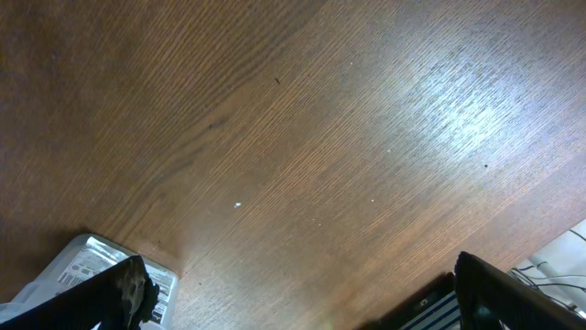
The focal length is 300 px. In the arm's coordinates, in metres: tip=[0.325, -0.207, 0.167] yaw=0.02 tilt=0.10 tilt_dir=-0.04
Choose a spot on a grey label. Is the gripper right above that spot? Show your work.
Grey label: at (87, 264)
Where the gripper would land: (271, 117)
Error right in the image ≈ -0.165 m
Error up in the image ≈ -0.116 m
Image right, in the arm's axes = (cos(yaw), sin(yaw)) = (cos(0.02), sin(0.02)) = (1.000, 0.020)
Image up, in the arm's axes = (-sin(yaw), cos(yaw)) = (-0.020, 1.000)
Move = error right × image right + error up × image up = -0.165 × (1.000, 0.020) + (-0.116) × (-0.020, 1.000) = (-0.163, -0.119) m
New position = tip + move = (0.325, -0.207) + (-0.163, -0.119) = (0.162, -0.326) m
Length of the move = √((-0.163)² + (-0.119)²) = 0.202 m
Lined up (within 0.02 m)? 0.202 ≥ 0.02, so no
